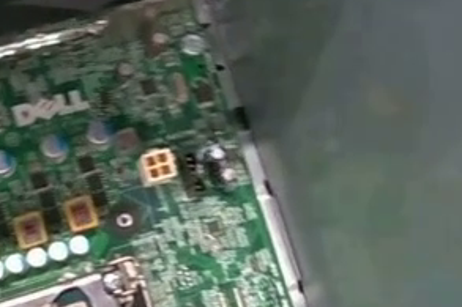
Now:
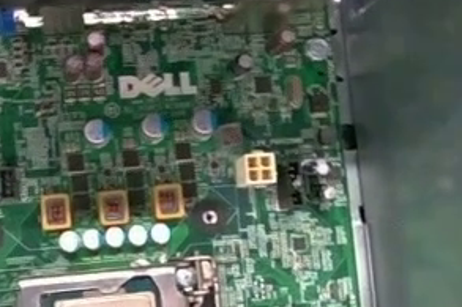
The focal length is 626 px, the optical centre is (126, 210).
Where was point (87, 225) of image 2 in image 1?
[10, 252]
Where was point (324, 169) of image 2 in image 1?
[218, 153]
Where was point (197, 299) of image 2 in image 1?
[128, 299]
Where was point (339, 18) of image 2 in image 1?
[210, 11]
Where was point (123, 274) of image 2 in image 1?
[53, 290]
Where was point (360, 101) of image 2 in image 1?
[243, 84]
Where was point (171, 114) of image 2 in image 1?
[67, 131]
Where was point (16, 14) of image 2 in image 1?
out of view
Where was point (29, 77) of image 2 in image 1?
out of view
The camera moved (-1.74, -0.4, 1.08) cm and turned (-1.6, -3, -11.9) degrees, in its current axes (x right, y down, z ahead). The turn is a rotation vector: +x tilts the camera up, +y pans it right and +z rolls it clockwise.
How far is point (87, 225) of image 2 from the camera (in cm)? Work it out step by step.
Same point in image 1: (10, 252)
Lens distortion: small
Corrected for the turn = (10, 252) rotated by (1.6, 3, 11.9) degrees = (39, 213)
Shift in x = 39 - 87 = -48 px
Pixels from centre = 39 - 126 = -87 px
Depth = (focal length * move right - pixels from centre * move ahead) / shift = (626 * (-1.74) - (-87) * 1.08) / (-48) = (-1089.24 - (-93.96)) / (-48) = -995.28 / (-48) = 20.7 cm
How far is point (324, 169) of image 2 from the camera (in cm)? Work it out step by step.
Same point in image 1: (218, 153)
Lens distortion: small
Corrected for the turn = (218, 153) rotated by (1.6, 3, 11.9) degrees = (264, 159)
Shift in x = 264 - 324 = -60 px
Pixels from centre = 264 - 126 = 138 px
Depth = (focal length * move right - pixels from centre * move ahead) / shift = (626 * (-1.74) - 138 * 1.08) / (-60) = (-1089.24 - 149.04) / (-60) = -1238.28 / (-60) = 20.6 cm
